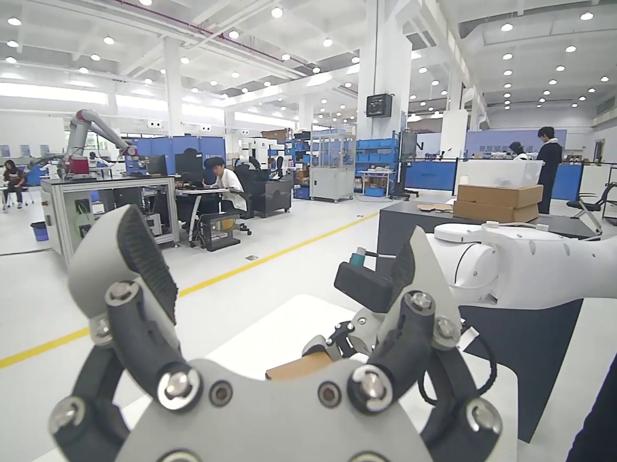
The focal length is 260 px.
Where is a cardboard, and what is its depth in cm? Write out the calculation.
Pixel: (472, 210)
Endpoints: (453, 210), (538, 214)
Size in pixels = √((538 - 453)² + (214 - 210)²) = 85 px
Real size ≈ 33.0 cm
Distance from the camera = focal length · real size / size in pixels = 260 · 33.0 / 85 = 100.9 cm
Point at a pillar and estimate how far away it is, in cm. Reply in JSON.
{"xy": [173, 75], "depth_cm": 570.9}
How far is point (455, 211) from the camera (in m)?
1.026
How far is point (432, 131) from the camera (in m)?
6.711
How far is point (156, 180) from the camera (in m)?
2.913
